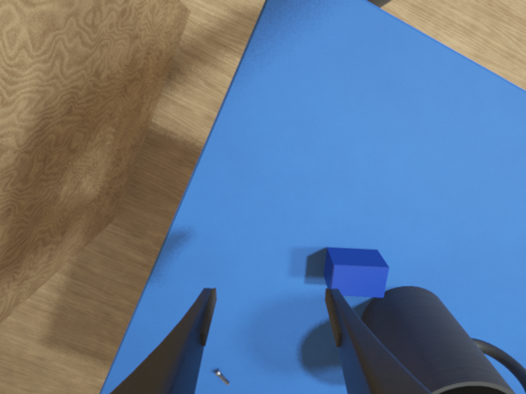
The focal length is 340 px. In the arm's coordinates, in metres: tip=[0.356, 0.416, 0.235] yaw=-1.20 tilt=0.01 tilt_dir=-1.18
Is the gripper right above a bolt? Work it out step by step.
Bolt: pixel (221, 377)
Going straight down, the gripper lands at: (268, 185)
Error right in the image ≈ -0.045 m
Error up in the image ≈ -0.191 m
Image right, in the arm's axes = (cos(yaw), sin(yaw)) = (cos(-1.20), sin(-1.20)) = (0.362, -0.932)
Image up, in the arm's axes = (-sin(yaw), cos(yaw)) = (0.932, 0.362)
Move = error right × image right + error up × image up = -0.045 × (0.362, -0.932) + (-0.191) × (0.932, 0.362) = (-0.194, -0.027) m
New position = tip + move = (0.356, 0.416) + (-0.194, -0.027) = (0.162, 0.389) m
Length of the move = √((-0.194)² + (-0.027)²) = 0.196 m
Lined up (within 0.02 m)? 0.196 ≥ 0.02, so no
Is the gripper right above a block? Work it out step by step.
Block: pixel (356, 272)
Going straight down, the gripper lands at: (268, 185)
Error right in the image ≈ 0.066 m
Error up in the image ≈ -0.060 m
Image right, in the arm's axes = (cos(yaw), sin(yaw)) = (cos(-1.20), sin(-1.20)) = (0.362, -0.932)
Image up, in the arm's axes = (-sin(yaw), cos(yaw)) = (0.932, 0.362)
Move = error right × image right + error up × image up = 0.066 × (0.362, -0.932) + (-0.060) × (0.932, 0.362) = (-0.032, -0.083) m
New position = tip + move = (0.356, 0.416) + (-0.032, -0.083) = (0.324, 0.333) m
Length of the move = √((-0.032)² + (-0.083)²) = 0.089 m
Lined up (within 0.02 m)? 0.089 ≥ 0.02, so no
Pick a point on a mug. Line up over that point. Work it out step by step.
Mug: pixel (437, 344)
Going straight down, the gripper lands at: (268, 185)
Error right in the image ≈ 0.114 m
Error up in the image ≈ -0.094 m
Image right, in the arm's axes = (cos(yaw), sin(yaw)) = (cos(-1.20), sin(-1.20)) = (0.362, -0.932)
Image up, in the arm's axes = (-sin(yaw), cos(yaw)) = (0.932, 0.362)
Move = error right × image right + error up × image up = 0.114 × (0.362, -0.932) + (-0.094) × (0.932, 0.362) = (-0.046, -0.140) m
New position = tip + move = (0.356, 0.416) + (-0.046, -0.140) = (0.310, 0.276) m
Length of the move = √((-0.046)² + (-0.140)²) = 0.147 m
Lined up already (within 0.02 m)? 0.147 ≥ 0.02, so no
